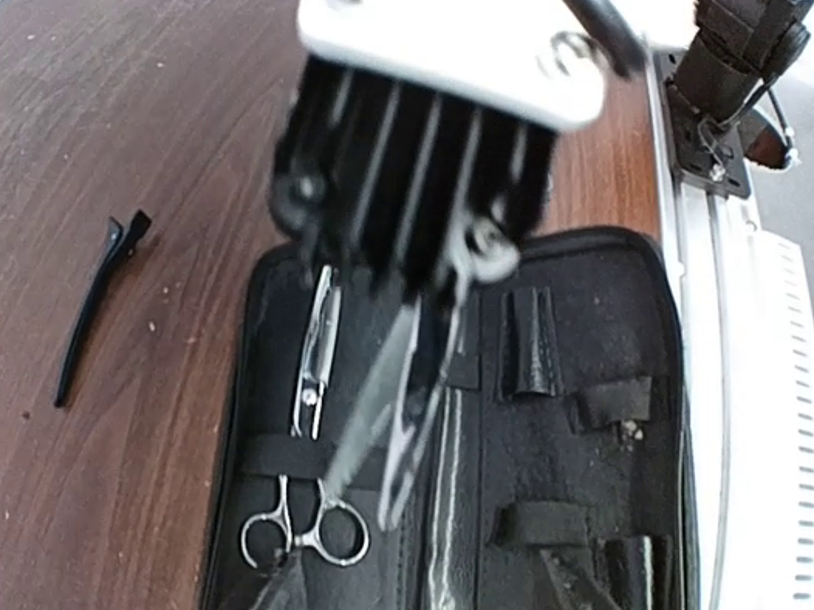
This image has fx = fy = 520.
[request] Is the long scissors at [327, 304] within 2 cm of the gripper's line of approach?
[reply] no
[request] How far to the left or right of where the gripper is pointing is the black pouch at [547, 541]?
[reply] 5.0 cm right
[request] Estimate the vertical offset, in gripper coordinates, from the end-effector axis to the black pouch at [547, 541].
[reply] 7.2 cm down
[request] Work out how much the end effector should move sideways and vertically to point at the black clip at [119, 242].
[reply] 16.6 cm left, 1.5 cm up
